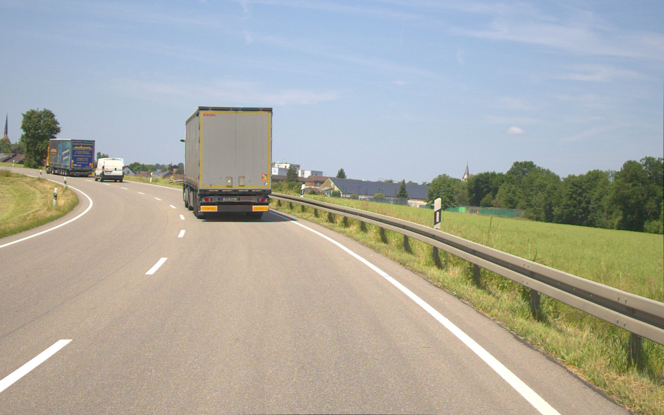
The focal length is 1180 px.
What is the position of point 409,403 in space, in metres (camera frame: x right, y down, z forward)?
(0.55, 1.38, 8.22)

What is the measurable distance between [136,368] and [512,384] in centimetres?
306

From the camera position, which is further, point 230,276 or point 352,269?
point 352,269

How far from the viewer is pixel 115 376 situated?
9.29 meters

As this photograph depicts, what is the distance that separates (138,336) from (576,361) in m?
4.30

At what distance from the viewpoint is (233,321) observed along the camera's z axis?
42.5 ft

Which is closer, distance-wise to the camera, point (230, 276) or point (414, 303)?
point (414, 303)

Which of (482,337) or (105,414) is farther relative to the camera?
(482,337)

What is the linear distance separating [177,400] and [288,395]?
823 mm

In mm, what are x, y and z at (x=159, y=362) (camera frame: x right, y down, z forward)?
(-1459, 1353, 10161)

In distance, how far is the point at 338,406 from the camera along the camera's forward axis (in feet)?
27.0

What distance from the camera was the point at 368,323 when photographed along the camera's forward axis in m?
12.8

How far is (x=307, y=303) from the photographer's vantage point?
14.9 meters

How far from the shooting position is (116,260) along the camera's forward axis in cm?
2214

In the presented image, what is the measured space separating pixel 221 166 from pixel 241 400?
3210 centimetres

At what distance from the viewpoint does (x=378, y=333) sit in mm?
12022

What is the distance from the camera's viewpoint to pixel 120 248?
1014 inches

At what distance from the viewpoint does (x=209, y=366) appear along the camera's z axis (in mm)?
9931

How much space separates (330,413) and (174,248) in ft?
59.9

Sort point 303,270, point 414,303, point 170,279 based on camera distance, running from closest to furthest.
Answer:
point 414,303 → point 170,279 → point 303,270

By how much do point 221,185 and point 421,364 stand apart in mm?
30559

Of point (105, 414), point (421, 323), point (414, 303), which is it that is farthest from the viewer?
point (414, 303)

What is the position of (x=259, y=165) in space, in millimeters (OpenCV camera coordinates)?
(-2396, -1295, 40298)
